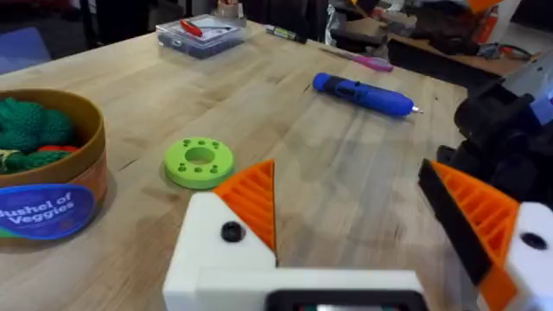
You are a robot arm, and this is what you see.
1. What's your best estimate of how long the blue screwdriver at (363, 93) is?
21.0 centimeters.
2. If I drew a straight line from the bucket at (52, 173) to the blue screwdriver at (363, 93), how long would it be?
53.7 centimeters.
3. What's the grasp width for the blue screwdriver at (363, 93)?
4.4 centimeters.
4. The blue screwdriver at (363, 93) or the bucket at (52, 173): which one is nearer the camera?
The bucket.
